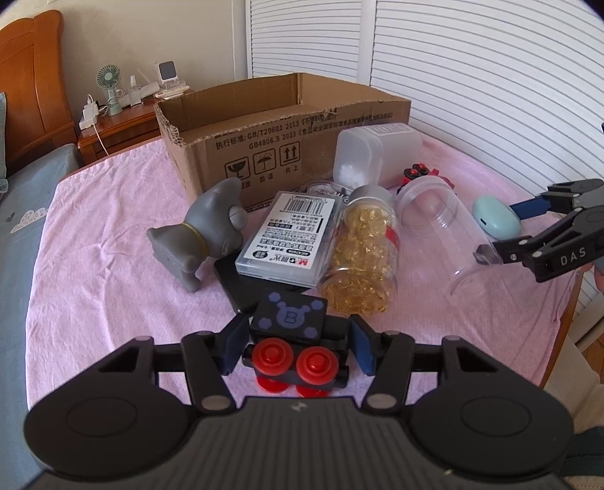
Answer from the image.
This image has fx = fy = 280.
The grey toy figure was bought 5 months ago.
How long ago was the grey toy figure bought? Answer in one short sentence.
It was bought 5 months ago.
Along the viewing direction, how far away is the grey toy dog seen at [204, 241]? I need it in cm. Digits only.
17.7
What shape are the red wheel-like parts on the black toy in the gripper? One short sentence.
They are round, like discs.
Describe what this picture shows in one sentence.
A black gripper is at a black and red toy on a pink-covered table, with a grey toy figure, clear containers and a cardboard box behind it and another gripper at the right.
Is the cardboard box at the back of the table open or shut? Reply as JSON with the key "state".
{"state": "open"}
